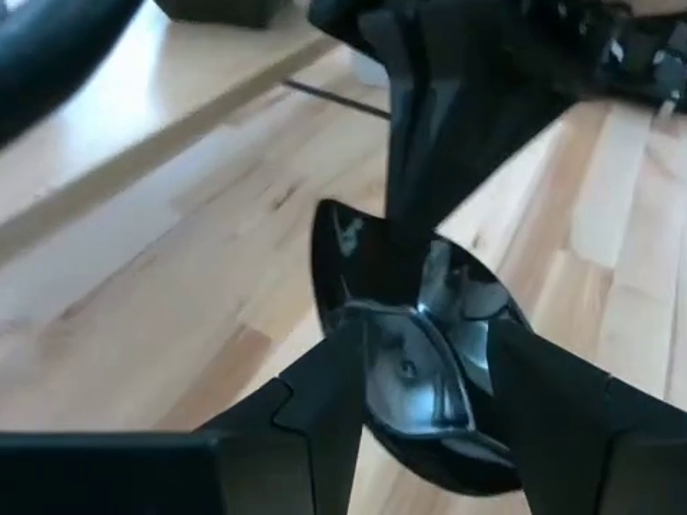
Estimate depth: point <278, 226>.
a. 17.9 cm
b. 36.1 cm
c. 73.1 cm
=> b
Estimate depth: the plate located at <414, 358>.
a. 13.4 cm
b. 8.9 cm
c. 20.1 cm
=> a
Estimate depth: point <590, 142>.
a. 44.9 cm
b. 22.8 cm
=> a
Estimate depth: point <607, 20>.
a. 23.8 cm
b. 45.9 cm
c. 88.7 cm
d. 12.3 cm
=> d
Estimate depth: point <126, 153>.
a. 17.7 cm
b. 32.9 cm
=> a
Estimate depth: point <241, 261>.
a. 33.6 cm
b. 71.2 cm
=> a
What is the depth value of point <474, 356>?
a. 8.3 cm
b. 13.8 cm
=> b
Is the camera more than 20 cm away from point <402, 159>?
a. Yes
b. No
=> b
